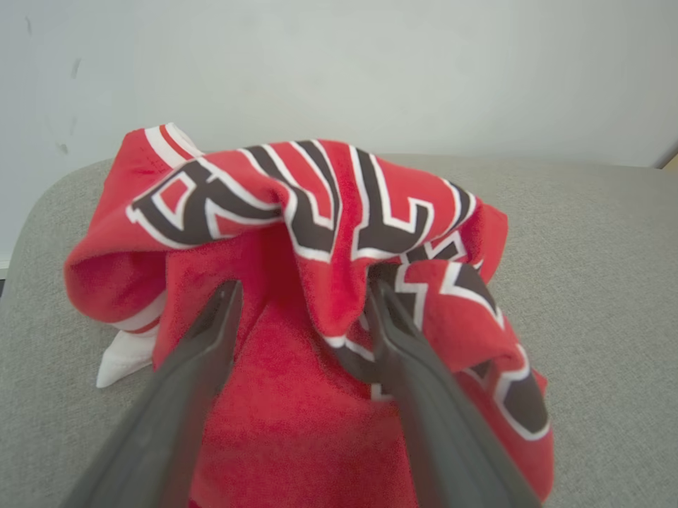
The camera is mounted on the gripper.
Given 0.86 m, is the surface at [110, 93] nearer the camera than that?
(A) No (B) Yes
(B)
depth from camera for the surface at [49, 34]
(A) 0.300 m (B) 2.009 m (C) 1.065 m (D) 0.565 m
(A)
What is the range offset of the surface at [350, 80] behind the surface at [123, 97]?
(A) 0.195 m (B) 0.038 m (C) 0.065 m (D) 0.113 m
(C)
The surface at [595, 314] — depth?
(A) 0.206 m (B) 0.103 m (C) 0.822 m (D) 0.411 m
(A)
